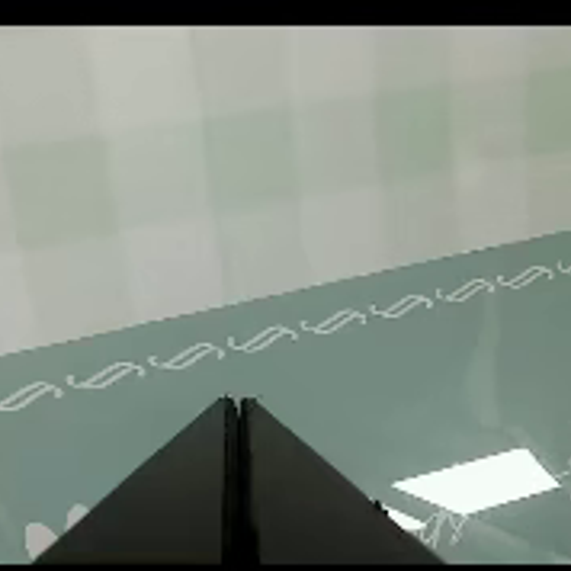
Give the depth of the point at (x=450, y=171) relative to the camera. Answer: 37 centimeters
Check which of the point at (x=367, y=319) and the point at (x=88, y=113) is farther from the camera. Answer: the point at (x=367, y=319)
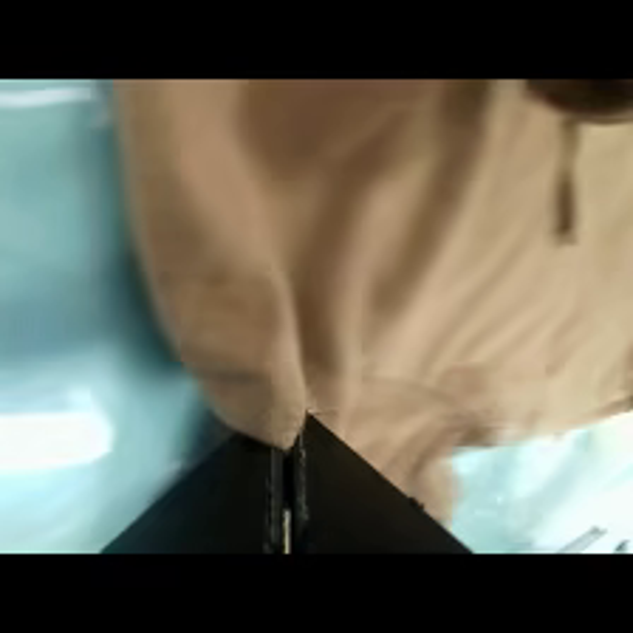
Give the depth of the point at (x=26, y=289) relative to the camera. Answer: 14 centimeters
